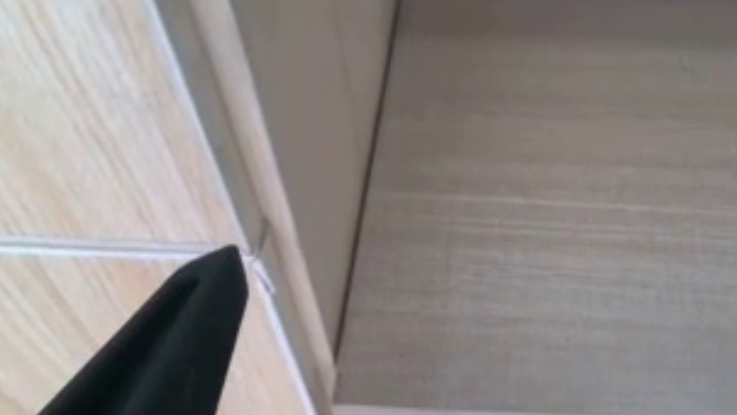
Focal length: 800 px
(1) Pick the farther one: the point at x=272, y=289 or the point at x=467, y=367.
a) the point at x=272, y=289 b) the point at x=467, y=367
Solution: b
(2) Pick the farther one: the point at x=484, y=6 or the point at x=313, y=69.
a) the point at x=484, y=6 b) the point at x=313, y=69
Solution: a
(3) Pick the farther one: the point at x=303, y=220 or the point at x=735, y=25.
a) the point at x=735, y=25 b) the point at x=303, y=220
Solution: a
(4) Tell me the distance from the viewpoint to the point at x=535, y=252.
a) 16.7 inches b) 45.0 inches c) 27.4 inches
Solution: a
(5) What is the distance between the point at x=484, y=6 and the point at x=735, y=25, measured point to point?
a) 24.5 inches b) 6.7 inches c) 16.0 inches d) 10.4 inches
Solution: b
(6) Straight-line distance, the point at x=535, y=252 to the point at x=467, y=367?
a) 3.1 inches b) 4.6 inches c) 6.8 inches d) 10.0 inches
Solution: a
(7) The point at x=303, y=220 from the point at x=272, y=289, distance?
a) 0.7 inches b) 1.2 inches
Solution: b
